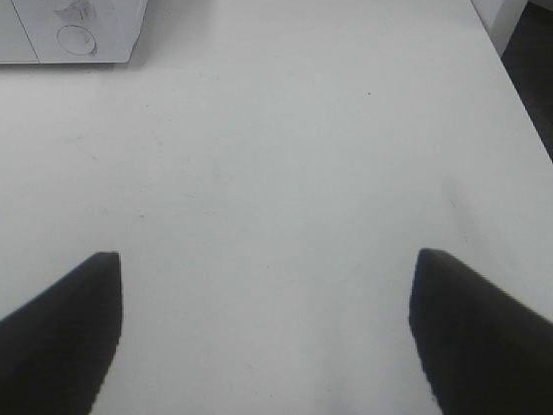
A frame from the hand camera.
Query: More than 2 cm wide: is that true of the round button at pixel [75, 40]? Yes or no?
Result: Yes
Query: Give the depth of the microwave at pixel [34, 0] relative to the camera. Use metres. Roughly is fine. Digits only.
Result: 0.46
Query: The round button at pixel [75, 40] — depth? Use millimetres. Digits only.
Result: 492
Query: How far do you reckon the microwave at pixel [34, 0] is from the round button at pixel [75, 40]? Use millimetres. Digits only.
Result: 51
